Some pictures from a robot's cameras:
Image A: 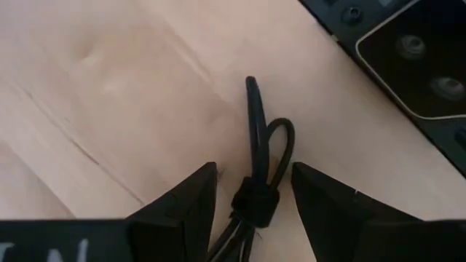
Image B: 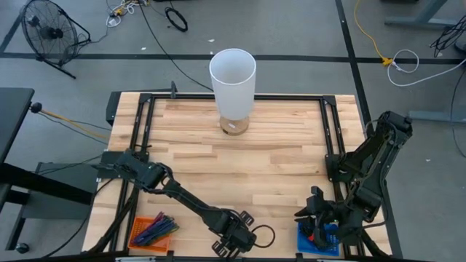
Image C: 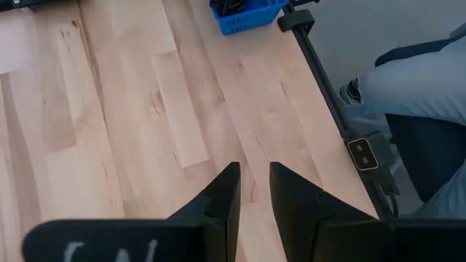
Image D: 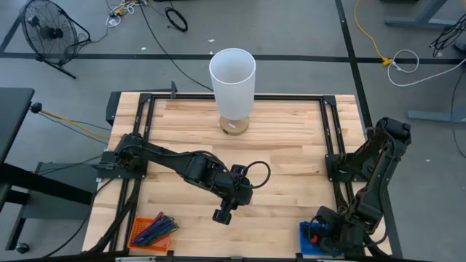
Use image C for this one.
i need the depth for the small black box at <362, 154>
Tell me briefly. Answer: Estimated at 32.4cm.
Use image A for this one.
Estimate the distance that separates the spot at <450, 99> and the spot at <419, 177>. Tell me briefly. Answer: approx 4.0cm
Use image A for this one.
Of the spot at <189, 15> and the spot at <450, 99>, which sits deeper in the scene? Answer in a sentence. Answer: My answer is the spot at <189, 15>.
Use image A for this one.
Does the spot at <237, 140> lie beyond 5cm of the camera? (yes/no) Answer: yes
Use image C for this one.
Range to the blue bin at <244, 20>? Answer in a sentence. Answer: I'd estimate 35.4cm.
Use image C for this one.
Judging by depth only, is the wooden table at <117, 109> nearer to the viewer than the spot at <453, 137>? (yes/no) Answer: yes
